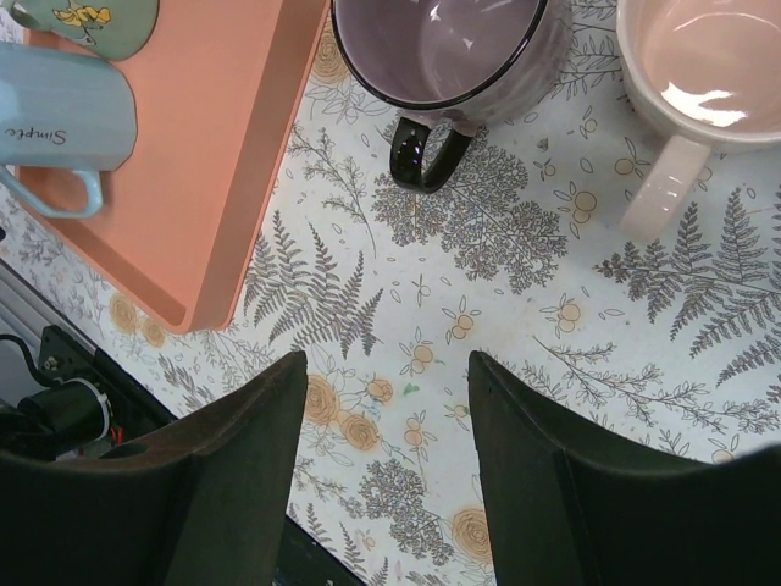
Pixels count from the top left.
Prompt: how far ahead along the gripper direction is the light blue mug seen at column 66, row 103
(A) 12.4 centimetres (B) 23.1 centimetres
Response: (B)

Prompt: Estimate the left/right move needed to align the gripper with the light blue mug seen at column 66, row 103.
(A) left: 22.3 centimetres (B) right: 22.3 centimetres
Response: (A)

